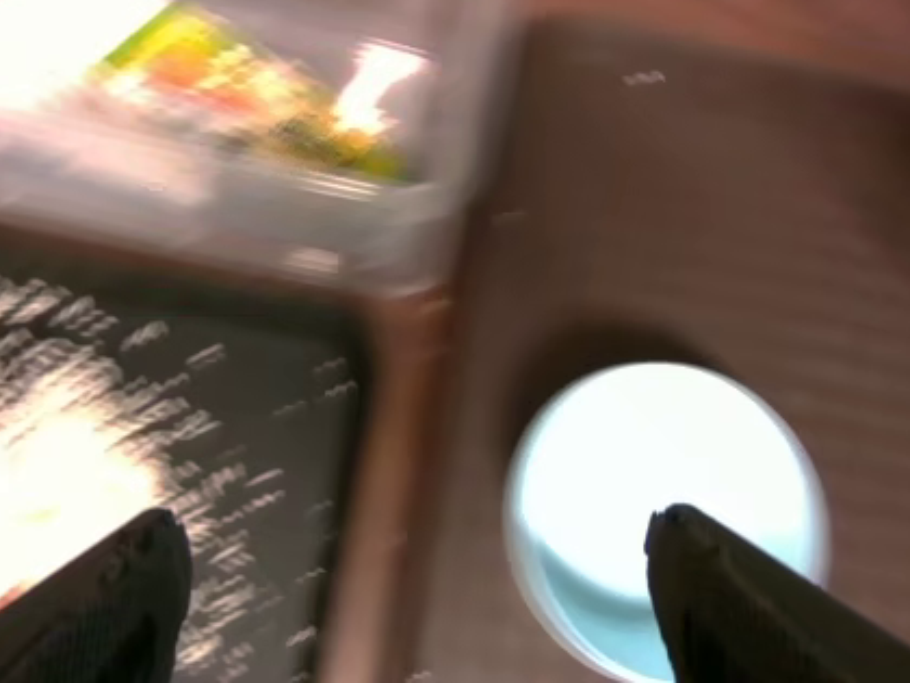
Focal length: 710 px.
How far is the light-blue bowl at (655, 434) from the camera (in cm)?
30.9
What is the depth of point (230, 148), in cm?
31.3
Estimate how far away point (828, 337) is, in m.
0.349
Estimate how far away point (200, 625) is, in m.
0.284
